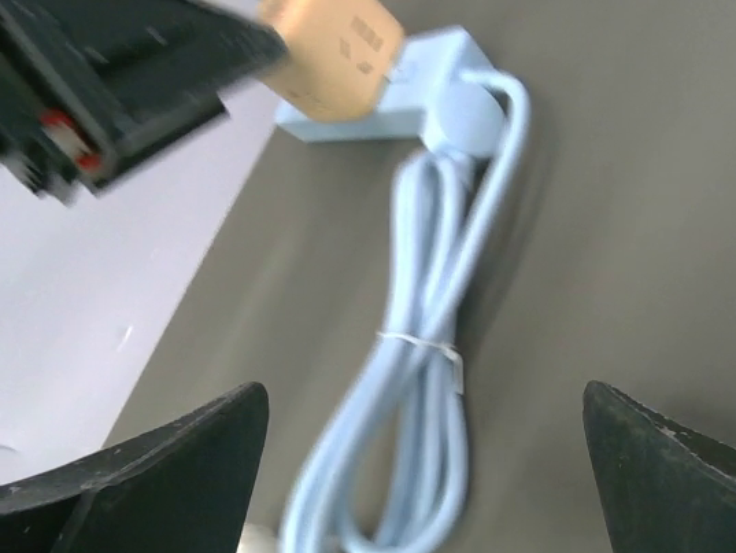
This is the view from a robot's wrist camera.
Operator: Euclidean distance, fingertips → the plug near column 330, row 43 (m)? Return JSON.
Robot: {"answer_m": 0.191}
